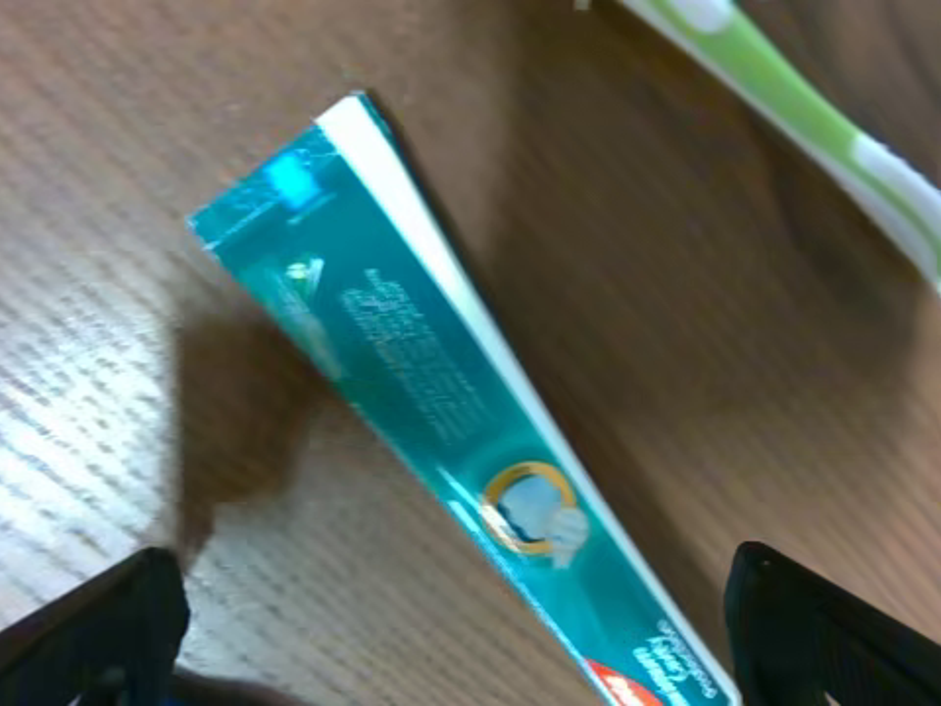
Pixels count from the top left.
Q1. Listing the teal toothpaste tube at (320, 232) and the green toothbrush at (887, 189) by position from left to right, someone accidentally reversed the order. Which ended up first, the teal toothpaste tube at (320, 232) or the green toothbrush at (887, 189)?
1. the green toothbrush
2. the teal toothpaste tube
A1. 1

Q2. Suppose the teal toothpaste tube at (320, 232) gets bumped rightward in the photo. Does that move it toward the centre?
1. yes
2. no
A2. 1

